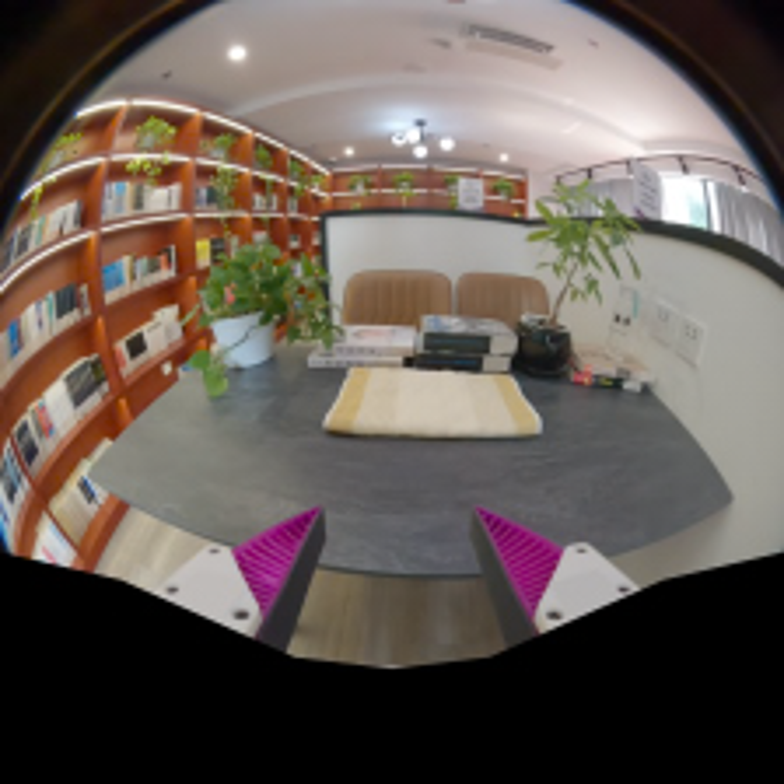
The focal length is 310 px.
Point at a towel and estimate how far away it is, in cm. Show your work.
Location: (372, 400)
Edge pixels: (337, 402), (526, 402)
Apparent span = 526 - 337 = 189 px
Actual span: about 33.3 cm
Depth = focal length * actual span / apparent span = 310 * 33.3 / 189 = 54.6 cm
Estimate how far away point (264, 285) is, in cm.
59.8
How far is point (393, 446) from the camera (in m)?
0.442
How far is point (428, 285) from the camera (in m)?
1.105
